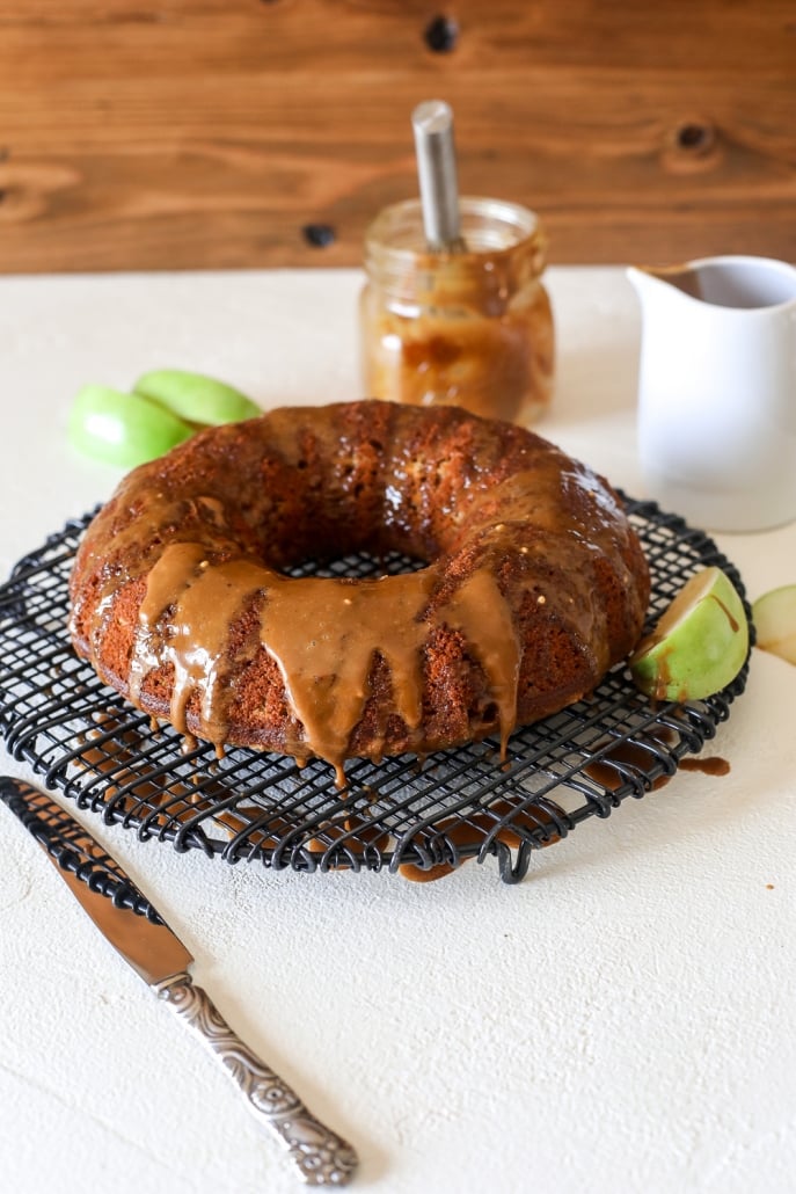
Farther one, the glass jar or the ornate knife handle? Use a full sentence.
Checking the glass jar against the ornate knife handle, the farther from the camera turns out to be the glass jar.

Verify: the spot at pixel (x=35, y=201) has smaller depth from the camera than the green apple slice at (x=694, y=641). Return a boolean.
False

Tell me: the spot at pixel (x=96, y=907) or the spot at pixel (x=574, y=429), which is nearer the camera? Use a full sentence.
Out of the spot at pixel (x=96, y=907) and the spot at pixel (x=574, y=429), closest to the camera is the spot at pixel (x=96, y=907).

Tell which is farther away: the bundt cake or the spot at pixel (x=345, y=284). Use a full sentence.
Given the bundt cake and the spot at pixel (x=345, y=284), the farther one from the lens is the spot at pixel (x=345, y=284).

